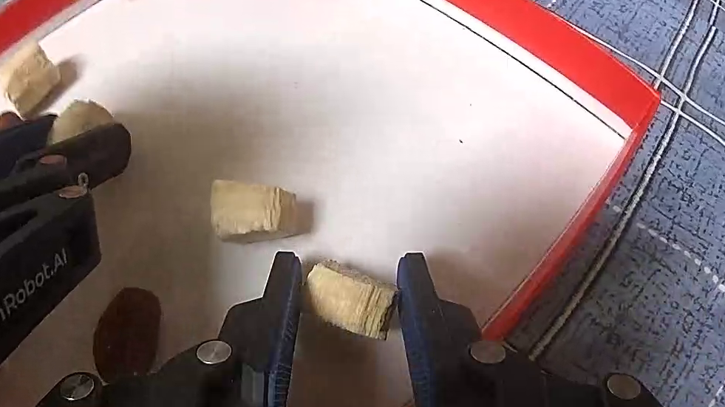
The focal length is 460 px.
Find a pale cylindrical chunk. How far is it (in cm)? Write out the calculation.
Position in the image: (349, 299)
Endpoints: (338, 327), (359, 273)
Apparent size = √((359 − 338)² + (327 − 273)²) = 58 px
True size ≈ 1.5 cm
Distance = focal length × true size / apparent size = 460 × 1.5 / 58 = 11.9 cm
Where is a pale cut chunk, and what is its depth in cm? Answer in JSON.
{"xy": [29, 76], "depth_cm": 16.1}
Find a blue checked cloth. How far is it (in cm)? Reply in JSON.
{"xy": [715, 312], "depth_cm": 11.7}
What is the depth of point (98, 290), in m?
0.129
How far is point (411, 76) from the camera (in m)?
0.174
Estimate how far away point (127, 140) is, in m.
0.149
